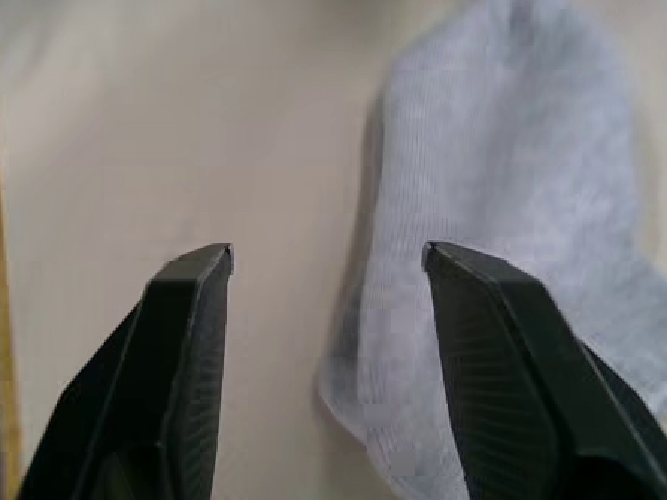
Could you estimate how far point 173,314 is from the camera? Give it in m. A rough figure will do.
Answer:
About 0.07 metres.
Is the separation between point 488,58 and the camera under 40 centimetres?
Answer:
Yes.
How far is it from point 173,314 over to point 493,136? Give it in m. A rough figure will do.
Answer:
About 0.15 metres.
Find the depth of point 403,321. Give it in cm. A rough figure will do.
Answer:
About 16 centimetres.
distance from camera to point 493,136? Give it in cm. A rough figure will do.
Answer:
About 20 centimetres.
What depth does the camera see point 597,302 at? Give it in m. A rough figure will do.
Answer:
About 0.15 metres.
